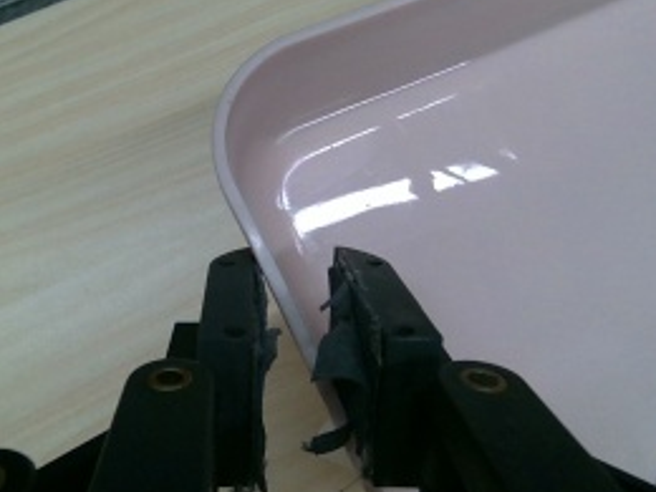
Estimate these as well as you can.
[request] Of the two, point 134,331 and point 248,379, which one is farther back?
[reply] It would be point 134,331.
[request] how far apart point 213,109 and point 369,372
[reply] About 17.4 cm, straight-line.
[request] Depth check: which is nearer the camera, point 213,109 or point 349,137?
[reply] It looks like point 349,137 is nearer.
[request] Tell me how far into the scene point 369,372 sits, measured from the camera.
[reply] Around 8.4 cm.
[request] Find the distance between point 142,99 and point 248,379.
[reply] About 18.2 cm.
[request] Work out how far point 349,137 is from point 614,296.
[reply] I get 9.8 cm.
[request] Point 614,296: less than 42 cm from camera?
[reply] yes
